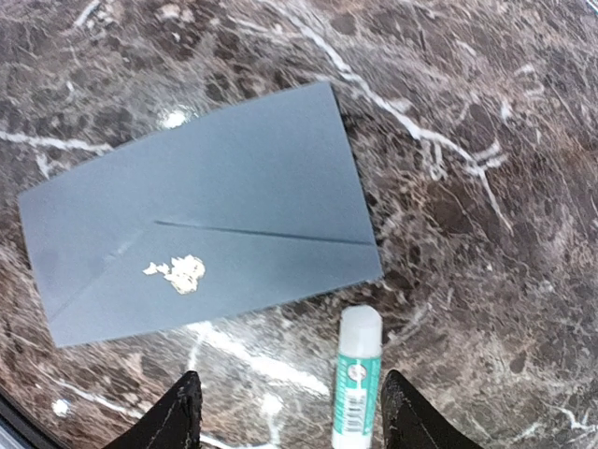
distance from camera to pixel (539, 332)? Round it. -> 0.17 m.
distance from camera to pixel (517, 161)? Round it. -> 0.16 m.
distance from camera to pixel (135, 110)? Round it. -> 0.17 m.
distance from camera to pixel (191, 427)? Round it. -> 0.08 m.
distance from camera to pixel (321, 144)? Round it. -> 0.16 m.
